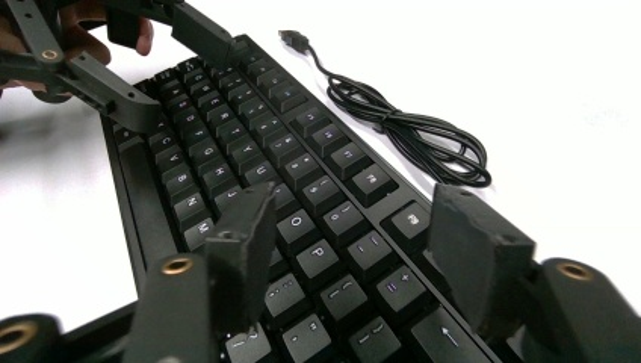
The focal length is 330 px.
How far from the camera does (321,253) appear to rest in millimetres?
135

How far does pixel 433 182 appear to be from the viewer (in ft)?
0.567

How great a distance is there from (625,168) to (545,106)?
55 mm

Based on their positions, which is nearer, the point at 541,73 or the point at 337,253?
the point at 337,253

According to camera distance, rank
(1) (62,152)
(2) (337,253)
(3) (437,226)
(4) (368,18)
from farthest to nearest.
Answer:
1. (4) (368,18)
2. (1) (62,152)
3. (2) (337,253)
4. (3) (437,226)

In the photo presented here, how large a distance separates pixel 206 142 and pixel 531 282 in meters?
0.172

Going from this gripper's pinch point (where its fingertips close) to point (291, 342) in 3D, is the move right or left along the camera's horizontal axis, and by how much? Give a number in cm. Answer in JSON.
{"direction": "left", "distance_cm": 1.9}

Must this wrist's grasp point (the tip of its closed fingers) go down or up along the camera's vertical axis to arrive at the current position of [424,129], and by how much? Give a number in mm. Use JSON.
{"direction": "up", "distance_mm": 36}

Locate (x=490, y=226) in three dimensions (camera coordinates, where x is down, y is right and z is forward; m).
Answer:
(0.010, 0.037, 0.072)

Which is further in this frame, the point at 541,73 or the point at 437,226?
the point at 541,73

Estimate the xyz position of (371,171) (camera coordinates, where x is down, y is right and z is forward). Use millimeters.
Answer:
(-5, 24, 155)

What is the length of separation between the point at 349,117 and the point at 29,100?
297 mm

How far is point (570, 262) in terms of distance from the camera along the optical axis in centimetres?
6.5

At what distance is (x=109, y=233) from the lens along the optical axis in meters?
0.184

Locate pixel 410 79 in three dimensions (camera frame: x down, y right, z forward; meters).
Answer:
(-0.072, 0.064, 0.232)

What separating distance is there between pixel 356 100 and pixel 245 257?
0.517 feet

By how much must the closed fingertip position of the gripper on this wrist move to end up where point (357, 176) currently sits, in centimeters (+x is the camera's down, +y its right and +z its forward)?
(-0.9, 0.9, 4.2)

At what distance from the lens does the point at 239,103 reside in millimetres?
210

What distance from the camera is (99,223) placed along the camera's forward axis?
190 millimetres

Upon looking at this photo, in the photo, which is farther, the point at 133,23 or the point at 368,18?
the point at 368,18

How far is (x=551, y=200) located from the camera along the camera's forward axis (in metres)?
0.155

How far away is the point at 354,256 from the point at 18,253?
19.4 centimetres

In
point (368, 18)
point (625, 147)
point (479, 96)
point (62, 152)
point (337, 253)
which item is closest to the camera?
point (337, 253)

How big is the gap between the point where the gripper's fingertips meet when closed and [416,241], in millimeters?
39

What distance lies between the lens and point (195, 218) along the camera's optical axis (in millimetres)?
158

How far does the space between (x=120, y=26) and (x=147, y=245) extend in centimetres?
16.0

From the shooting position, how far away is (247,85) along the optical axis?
8.72 inches
